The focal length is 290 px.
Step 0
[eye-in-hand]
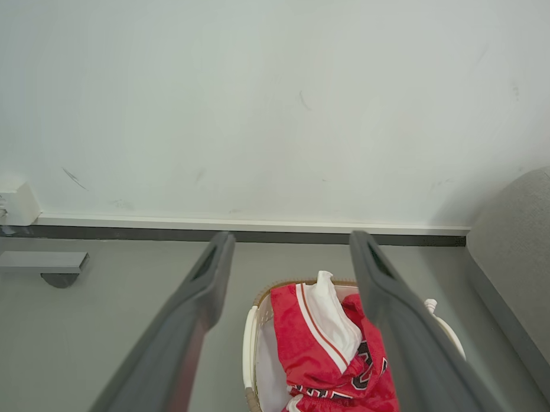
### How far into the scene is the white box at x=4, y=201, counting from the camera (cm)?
59.7

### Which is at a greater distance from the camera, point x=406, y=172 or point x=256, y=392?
point x=406, y=172

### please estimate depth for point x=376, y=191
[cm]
68.8

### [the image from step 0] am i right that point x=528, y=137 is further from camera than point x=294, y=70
yes

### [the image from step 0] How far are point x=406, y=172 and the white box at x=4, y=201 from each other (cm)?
87.2

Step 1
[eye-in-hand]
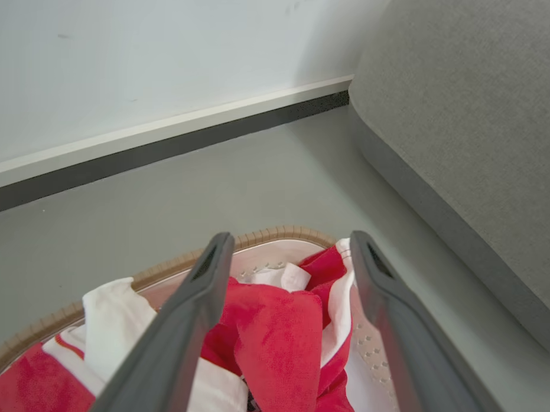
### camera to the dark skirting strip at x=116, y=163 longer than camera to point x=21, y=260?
yes

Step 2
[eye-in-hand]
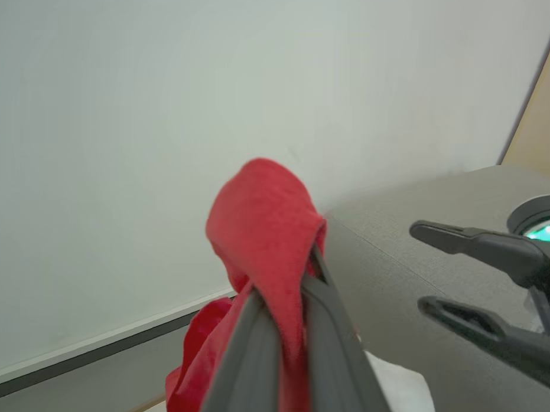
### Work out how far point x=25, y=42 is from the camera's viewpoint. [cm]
38.5

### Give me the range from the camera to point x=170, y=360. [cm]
66.5

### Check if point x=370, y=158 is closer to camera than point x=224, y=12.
no

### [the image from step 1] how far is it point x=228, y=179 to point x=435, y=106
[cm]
30.6

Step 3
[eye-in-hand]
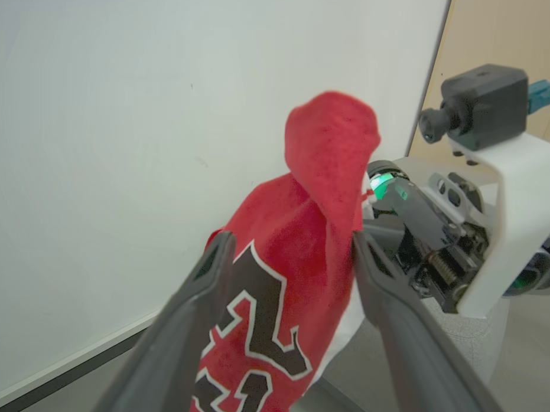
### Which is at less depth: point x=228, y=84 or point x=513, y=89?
point x=513, y=89

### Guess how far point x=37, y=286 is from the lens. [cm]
50.4

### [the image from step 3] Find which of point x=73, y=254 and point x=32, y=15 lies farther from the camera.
point x=73, y=254

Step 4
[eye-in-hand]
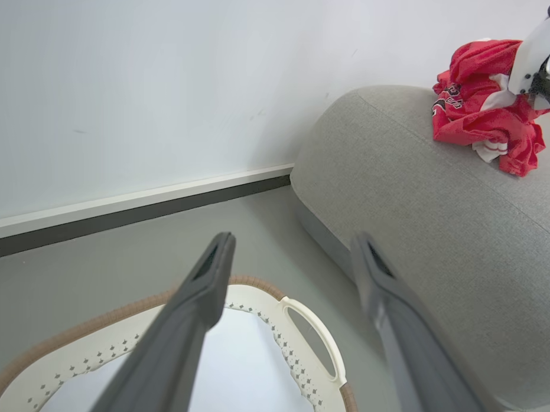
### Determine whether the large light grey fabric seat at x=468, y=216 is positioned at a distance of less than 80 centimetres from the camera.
yes

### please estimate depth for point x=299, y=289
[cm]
55.1

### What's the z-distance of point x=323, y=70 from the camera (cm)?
60.0

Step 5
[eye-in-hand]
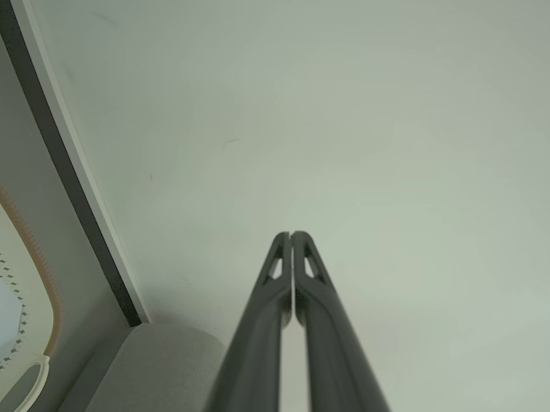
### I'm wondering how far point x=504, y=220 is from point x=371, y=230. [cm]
28.8

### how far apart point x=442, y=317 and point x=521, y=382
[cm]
46.2

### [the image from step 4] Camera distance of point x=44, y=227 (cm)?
43.4

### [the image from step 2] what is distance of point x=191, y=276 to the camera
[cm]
68.9

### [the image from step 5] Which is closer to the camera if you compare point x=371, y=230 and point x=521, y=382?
point x=371, y=230

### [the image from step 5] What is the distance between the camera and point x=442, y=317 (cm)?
74.1

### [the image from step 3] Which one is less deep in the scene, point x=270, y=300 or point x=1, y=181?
point x=270, y=300

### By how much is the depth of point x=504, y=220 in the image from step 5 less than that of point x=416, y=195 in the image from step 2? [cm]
16.6

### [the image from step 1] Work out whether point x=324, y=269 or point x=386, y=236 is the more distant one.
point x=386, y=236

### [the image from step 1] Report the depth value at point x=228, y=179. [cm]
47.1

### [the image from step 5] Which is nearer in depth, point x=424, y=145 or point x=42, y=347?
point x=42, y=347

